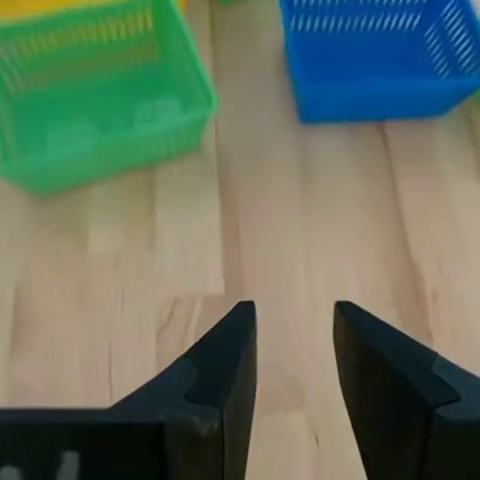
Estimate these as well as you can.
What's the sideways correction so the jaws line up with the blue basket at column 391, row 59?
(A) 105 mm left
(B) 105 mm right
Answer:
B
Could you work out how far sideways the hand has to go to line up with the green basket at column 86, row 92?
(A) 147 mm right
(B) 147 mm left
Answer:
B
Teleop check: in the wrist view, should I jog up or down to line up with the green basket at column 86, row 92, and how far?
(A) 48 mm up
(B) 48 mm down
Answer:
A
